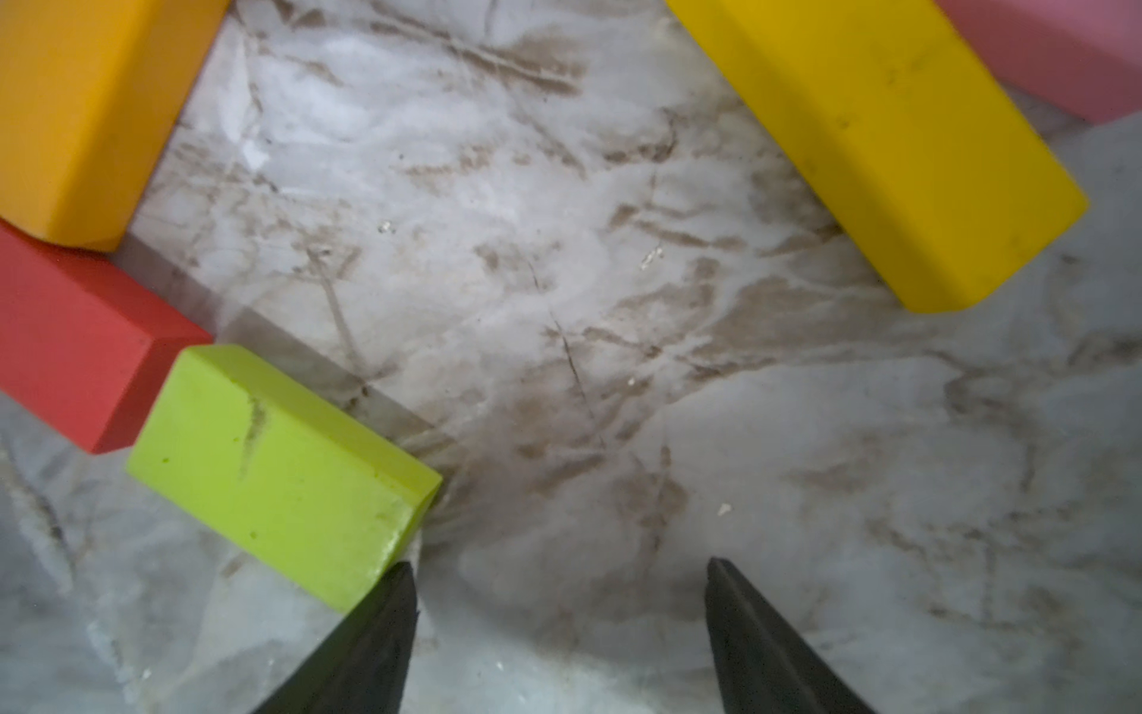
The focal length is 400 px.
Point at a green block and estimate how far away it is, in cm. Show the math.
Pixel: (247, 450)
Edge pixels: (160, 392), (401, 551)
Apparent span = sqrt((401 - 160)^2 + (551 - 392)^2) = 289 px
Real span ≈ 5.8 cm
Depth = focal length * real span / apparent span = 400 * 5.8 / 289 = 8.0 cm
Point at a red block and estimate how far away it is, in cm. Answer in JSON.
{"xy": [93, 338], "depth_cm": 8.6}
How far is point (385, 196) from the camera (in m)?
0.096
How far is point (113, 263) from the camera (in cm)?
10.0
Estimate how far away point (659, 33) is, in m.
0.092
